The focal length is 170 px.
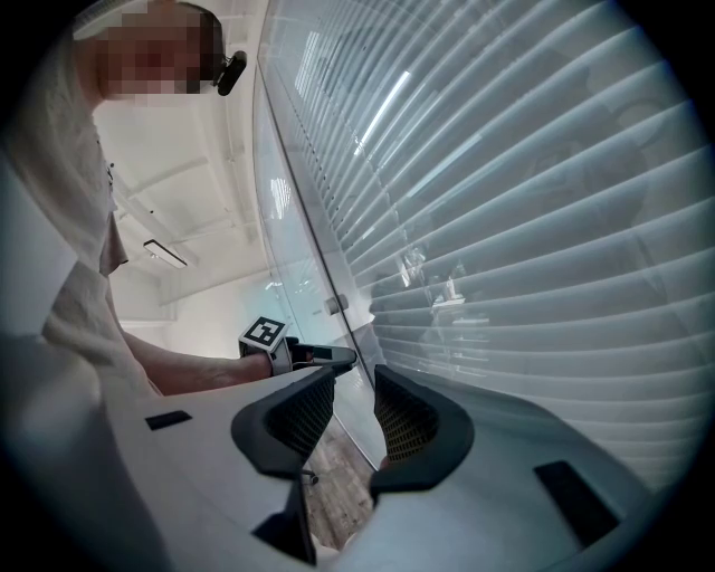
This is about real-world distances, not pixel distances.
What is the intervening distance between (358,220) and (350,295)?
12.9 centimetres

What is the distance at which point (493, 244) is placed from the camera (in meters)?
0.096

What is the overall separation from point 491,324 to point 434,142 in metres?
0.152

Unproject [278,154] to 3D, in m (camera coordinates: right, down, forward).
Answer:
(-0.185, -0.311, 0.326)

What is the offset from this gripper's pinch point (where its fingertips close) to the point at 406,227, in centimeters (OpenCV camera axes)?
(5.8, -11.1, 5.6)

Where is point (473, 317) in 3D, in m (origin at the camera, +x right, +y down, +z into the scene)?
(0.102, 0.030, 0.128)

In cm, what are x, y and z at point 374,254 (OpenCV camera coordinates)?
(2.6, -4.0, 22.4)

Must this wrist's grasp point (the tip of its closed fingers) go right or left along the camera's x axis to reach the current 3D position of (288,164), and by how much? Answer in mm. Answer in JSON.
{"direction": "left", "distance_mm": 138}

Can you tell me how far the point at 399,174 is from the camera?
0.471 feet

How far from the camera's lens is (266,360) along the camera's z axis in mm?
222

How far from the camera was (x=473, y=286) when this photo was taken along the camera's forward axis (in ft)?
0.396

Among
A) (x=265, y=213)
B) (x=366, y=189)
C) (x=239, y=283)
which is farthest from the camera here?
(x=239, y=283)

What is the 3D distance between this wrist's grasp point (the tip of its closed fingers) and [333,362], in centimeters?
17.6

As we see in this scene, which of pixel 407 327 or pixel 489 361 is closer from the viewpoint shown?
pixel 489 361

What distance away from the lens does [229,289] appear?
373.0 cm

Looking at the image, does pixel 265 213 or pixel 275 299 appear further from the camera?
pixel 275 299

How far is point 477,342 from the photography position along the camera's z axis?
0.128 m

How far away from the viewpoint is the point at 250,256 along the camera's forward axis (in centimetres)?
414.9

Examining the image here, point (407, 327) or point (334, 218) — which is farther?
point (334, 218)

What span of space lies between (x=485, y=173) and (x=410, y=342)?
201 mm

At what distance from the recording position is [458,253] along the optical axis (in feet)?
0.406

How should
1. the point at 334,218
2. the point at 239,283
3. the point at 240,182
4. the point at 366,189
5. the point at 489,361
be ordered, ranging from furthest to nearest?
the point at 239,283
the point at 240,182
the point at 334,218
the point at 366,189
the point at 489,361

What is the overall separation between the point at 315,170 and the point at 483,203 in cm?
29.5

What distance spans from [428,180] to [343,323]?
0.819 feet

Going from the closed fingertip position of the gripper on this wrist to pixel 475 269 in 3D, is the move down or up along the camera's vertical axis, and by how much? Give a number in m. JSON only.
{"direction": "up", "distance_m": 0.064}

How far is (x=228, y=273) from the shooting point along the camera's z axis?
148.75 inches

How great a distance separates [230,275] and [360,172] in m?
4.866
